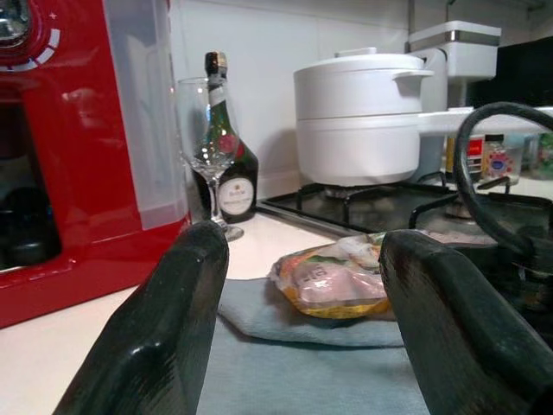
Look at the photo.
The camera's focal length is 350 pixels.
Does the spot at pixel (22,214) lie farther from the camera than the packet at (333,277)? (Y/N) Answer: Y
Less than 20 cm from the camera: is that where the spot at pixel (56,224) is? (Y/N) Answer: N
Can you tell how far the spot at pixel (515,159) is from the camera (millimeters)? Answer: It's about 634 mm away.
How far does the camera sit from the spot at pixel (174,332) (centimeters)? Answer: Around 6.0 cm.
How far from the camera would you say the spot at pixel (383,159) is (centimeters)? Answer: 48.1 cm.
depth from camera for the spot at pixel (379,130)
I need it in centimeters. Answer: 47.1 cm, roughly.
